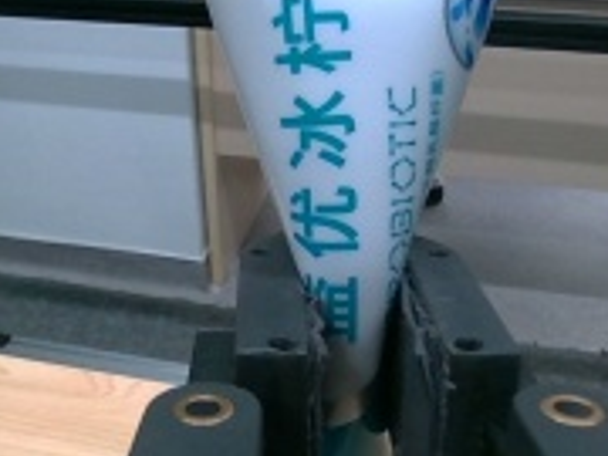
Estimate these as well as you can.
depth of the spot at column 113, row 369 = 140 centimeters
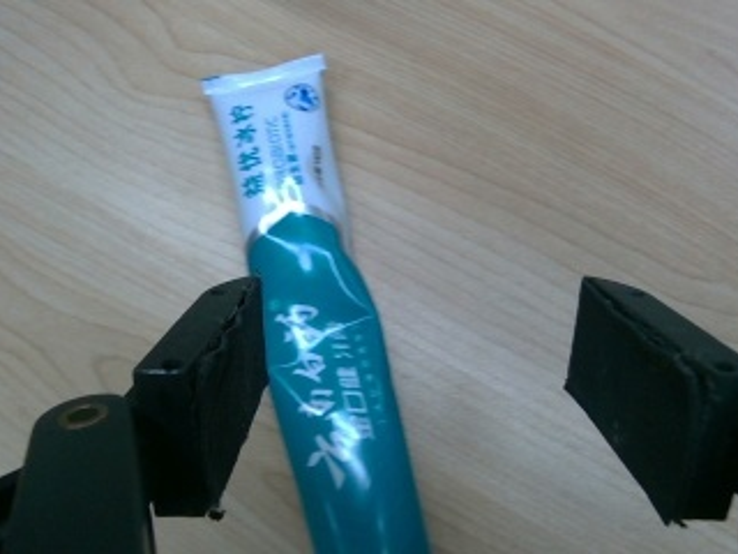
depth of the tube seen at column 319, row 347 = 15 centimeters
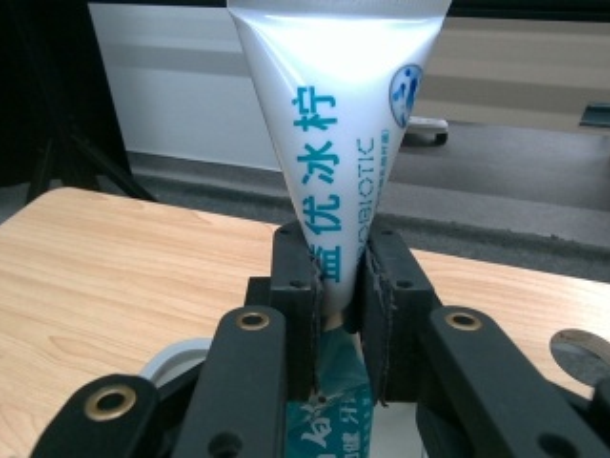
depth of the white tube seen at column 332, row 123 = 7 centimeters
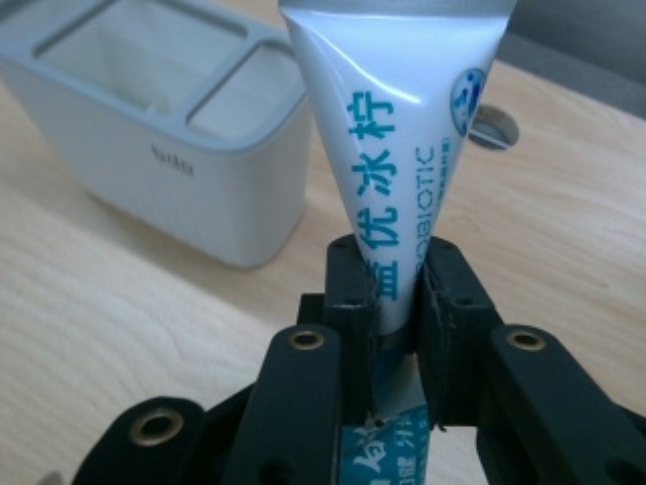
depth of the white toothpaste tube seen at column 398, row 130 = 7 centimeters
